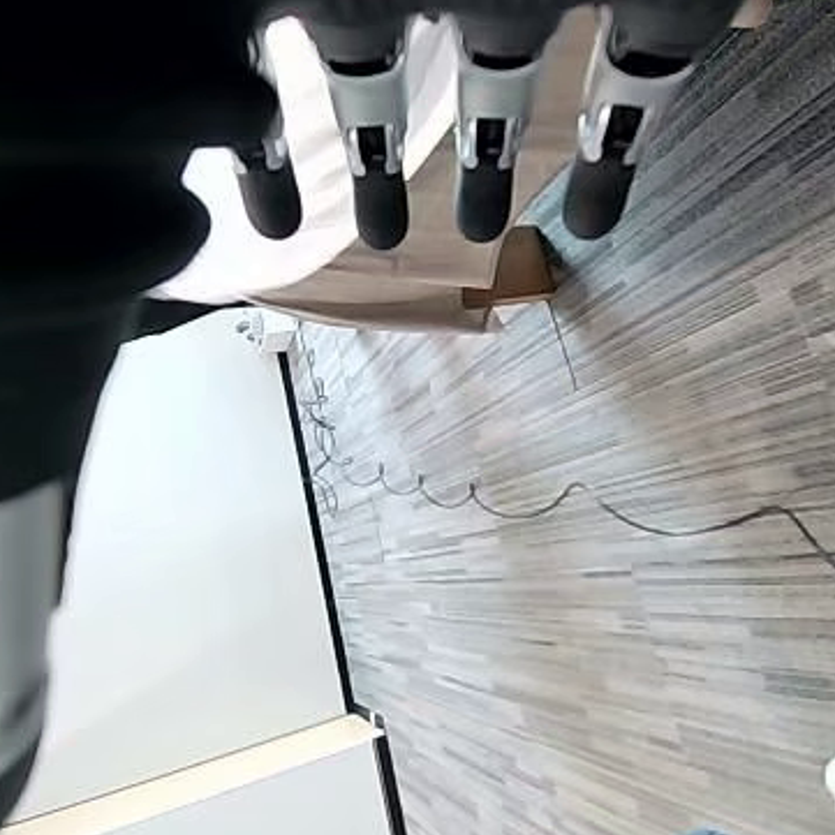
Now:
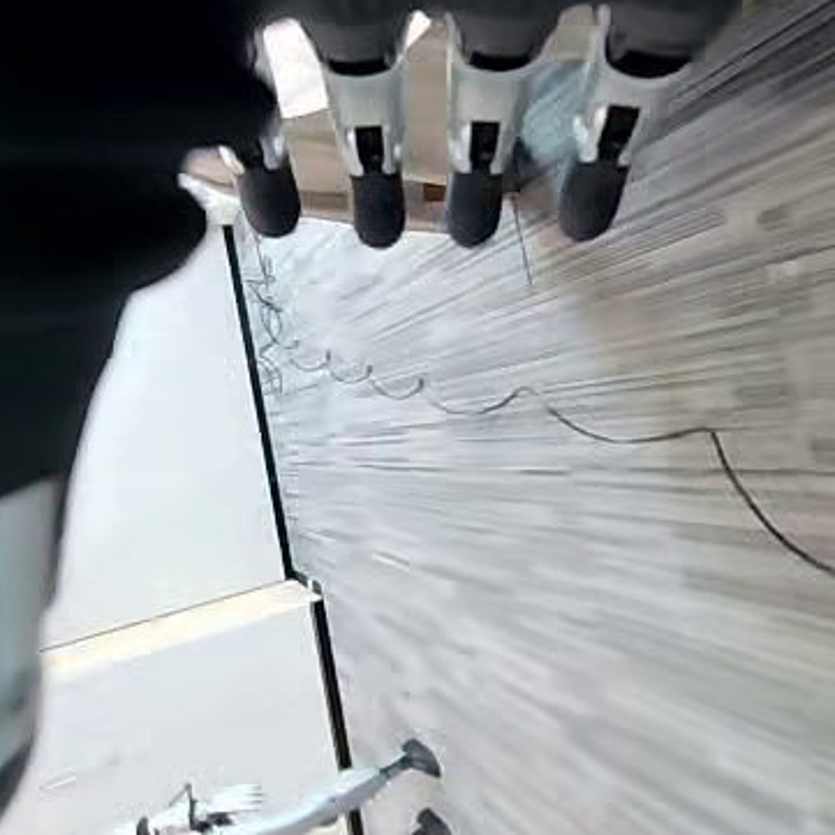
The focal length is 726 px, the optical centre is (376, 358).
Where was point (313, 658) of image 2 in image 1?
[379, 803]
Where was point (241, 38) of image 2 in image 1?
on the gripper
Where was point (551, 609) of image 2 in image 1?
[629, 729]
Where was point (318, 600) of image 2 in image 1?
[381, 735]
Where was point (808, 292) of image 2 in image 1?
out of view
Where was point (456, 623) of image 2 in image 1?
[529, 753]
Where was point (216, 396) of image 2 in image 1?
[271, 519]
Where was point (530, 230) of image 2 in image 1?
[568, 328]
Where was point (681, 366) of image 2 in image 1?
[734, 448]
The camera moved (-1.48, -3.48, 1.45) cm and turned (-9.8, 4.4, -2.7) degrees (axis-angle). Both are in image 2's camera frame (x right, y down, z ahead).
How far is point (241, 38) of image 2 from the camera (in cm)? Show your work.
Match in image 1: it moves with the camera, so can't triangulate
Estimated depth ≈ 7.0 cm
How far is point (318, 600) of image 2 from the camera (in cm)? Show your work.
Match in image 1: (381, 735)
Lens distortion: small
Without the rotation = (381, 735) rotated by (9.8, -4.4, 2.7) degrees = (313, 588)
Parallax in y = 588 − 600 = -12 px
Pixels from centre = 588 − 358 = 230 px
Depth = (focal length × move down − pixels from centre × move ahead) ÷ parallax = (726 × (-3.48) − 230 × 1.45) ÷ (-12) = (-2526.48 − 333.5) ÷ (-12) = -2859.98 ÷ (-12) = 238.3 cm
